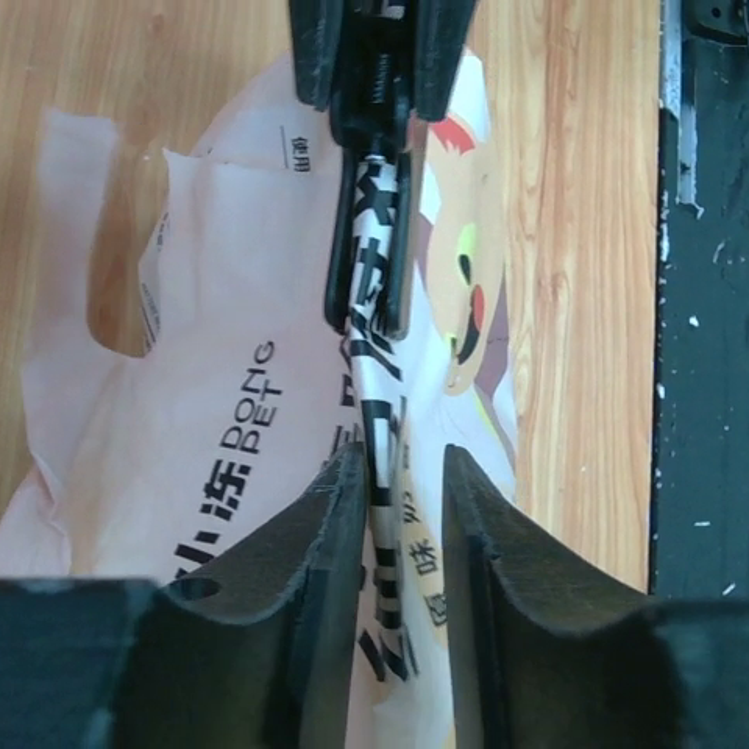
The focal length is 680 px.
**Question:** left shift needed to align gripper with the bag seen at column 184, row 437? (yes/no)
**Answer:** yes

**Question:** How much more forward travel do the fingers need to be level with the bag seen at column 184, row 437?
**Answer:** about 2.2 cm

